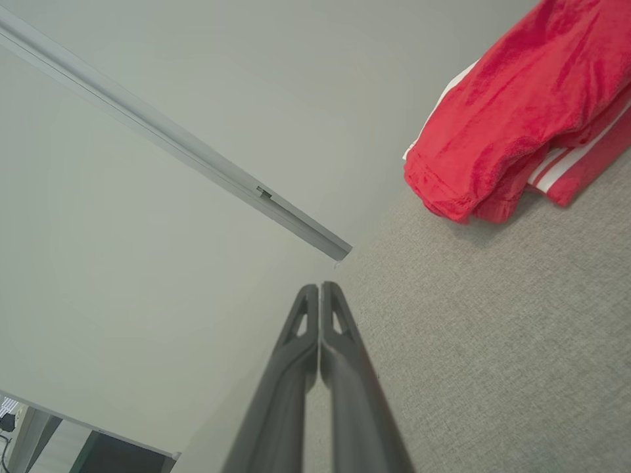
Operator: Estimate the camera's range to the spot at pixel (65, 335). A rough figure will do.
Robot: In camera coordinates, the spot at pixel (65, 335) has a depth of 88 centimetres.
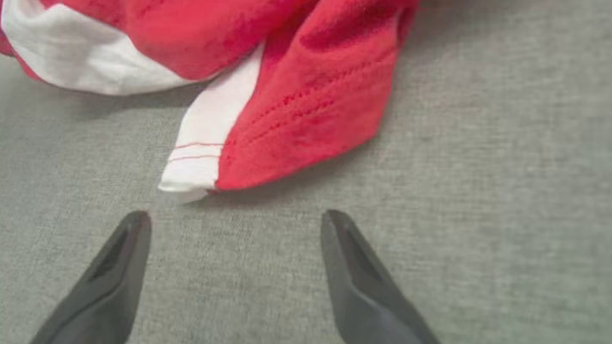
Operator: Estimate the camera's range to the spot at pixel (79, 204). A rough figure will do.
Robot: In camera coordinates, the spot at pixel (79, 204) has a depth of 16 centimetres.
